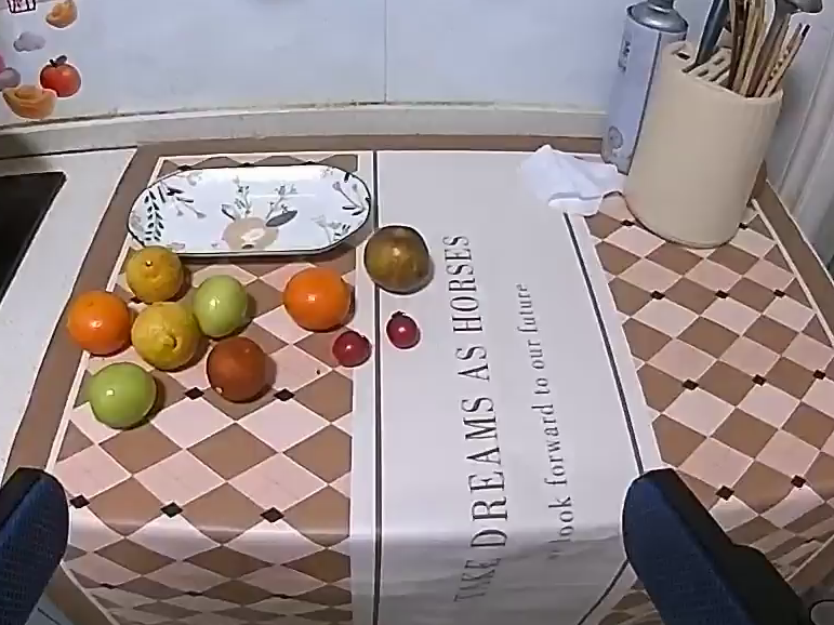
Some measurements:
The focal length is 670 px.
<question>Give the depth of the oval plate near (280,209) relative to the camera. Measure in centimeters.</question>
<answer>76.6cm</answer>
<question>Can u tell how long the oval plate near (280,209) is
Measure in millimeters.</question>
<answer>279mm</answer>
